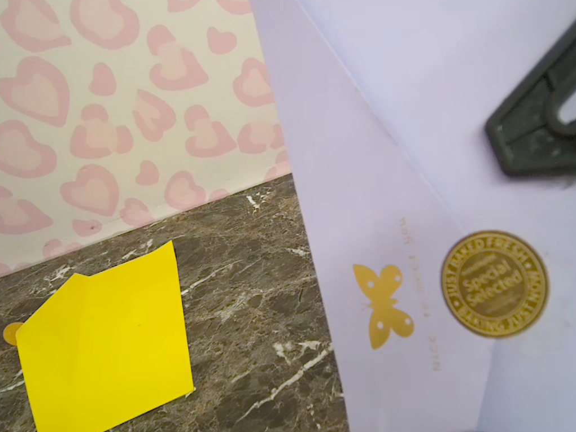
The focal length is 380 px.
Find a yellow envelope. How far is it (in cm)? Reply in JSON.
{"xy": [101, 345], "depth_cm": 38.8}
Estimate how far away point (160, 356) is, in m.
0.37
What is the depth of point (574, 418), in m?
0.08
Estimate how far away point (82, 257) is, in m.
0.51
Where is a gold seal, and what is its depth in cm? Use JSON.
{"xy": [493, 270], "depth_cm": 8.9}
